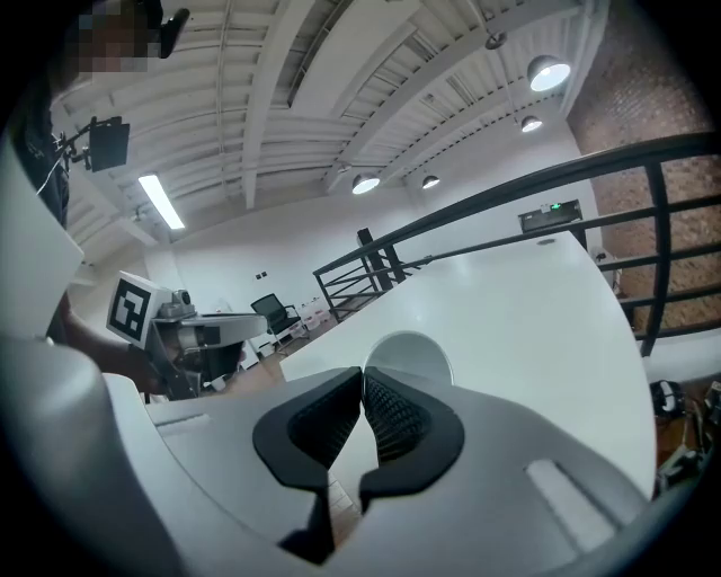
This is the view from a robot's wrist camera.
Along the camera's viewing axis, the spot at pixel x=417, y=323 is 1 foot out.
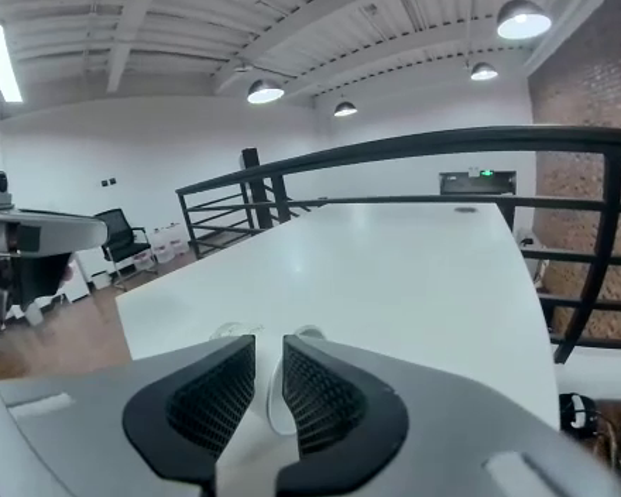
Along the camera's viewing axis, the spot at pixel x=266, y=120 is 14 feet out.
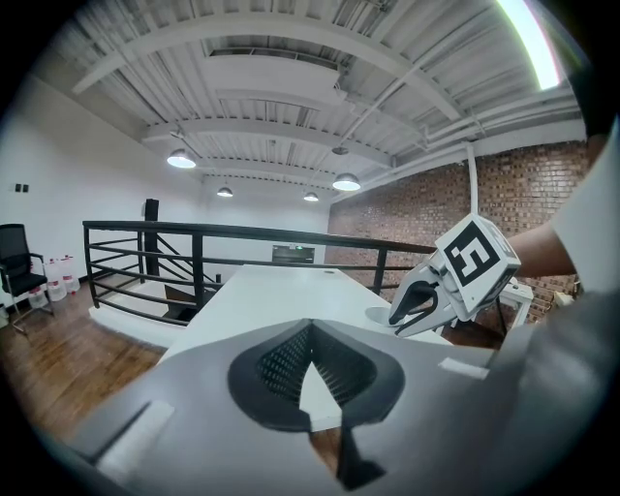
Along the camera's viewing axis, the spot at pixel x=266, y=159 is 13 feet out.
